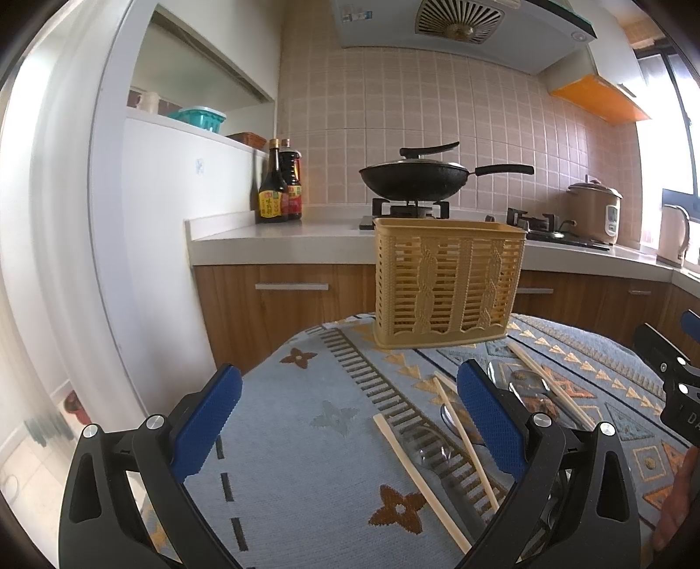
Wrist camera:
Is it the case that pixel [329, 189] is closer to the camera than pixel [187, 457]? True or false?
false
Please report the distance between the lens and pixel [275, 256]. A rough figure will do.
~18 in
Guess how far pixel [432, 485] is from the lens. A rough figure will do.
~6 in
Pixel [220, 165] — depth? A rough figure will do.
~22 in
